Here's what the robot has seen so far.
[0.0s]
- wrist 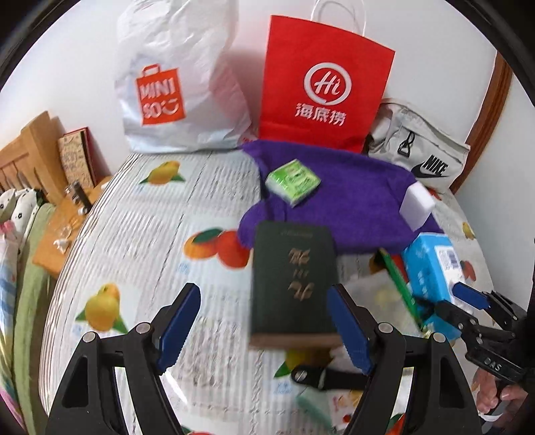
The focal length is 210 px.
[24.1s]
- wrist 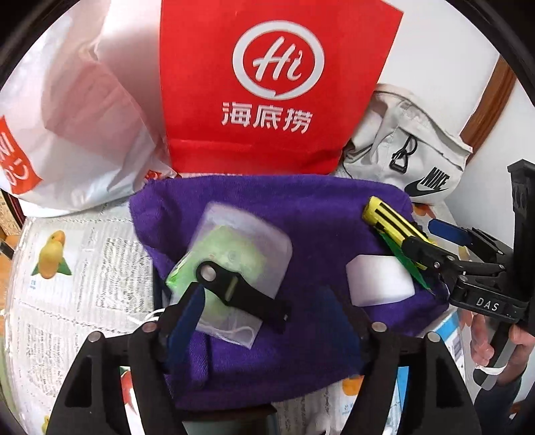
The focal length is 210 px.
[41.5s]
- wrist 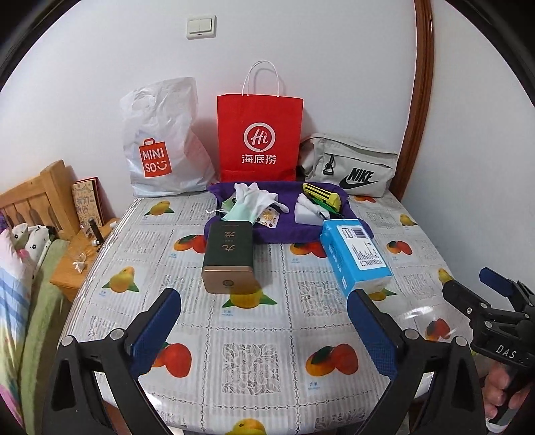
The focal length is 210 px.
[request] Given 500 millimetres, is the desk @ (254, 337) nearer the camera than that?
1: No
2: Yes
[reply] 2
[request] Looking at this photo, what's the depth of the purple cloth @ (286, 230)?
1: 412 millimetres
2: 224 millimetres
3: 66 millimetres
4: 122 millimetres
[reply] 1
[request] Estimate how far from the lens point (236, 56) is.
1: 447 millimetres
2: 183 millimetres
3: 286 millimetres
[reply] 1
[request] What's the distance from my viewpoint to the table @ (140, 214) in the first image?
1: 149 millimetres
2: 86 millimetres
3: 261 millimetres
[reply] 3
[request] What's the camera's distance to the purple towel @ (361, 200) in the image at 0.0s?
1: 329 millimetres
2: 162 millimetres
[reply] 1
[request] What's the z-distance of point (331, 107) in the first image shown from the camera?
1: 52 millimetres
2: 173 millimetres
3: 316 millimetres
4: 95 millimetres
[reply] 3
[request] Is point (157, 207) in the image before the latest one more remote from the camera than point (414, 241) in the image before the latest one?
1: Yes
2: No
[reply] 1
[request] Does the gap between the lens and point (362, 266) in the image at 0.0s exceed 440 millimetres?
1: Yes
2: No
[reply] 2
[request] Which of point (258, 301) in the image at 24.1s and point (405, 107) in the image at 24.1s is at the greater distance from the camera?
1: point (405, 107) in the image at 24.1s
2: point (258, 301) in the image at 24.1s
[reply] 1
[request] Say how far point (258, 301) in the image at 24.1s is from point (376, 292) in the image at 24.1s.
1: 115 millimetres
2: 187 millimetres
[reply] 1
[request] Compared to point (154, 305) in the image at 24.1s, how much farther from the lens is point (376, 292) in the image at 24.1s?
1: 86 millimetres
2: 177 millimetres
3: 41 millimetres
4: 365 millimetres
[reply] 3
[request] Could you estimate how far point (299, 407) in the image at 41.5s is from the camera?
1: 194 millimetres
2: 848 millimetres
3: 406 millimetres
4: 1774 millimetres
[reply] 1
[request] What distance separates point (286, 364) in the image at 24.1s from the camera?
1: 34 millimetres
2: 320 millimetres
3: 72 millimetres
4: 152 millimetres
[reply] 4
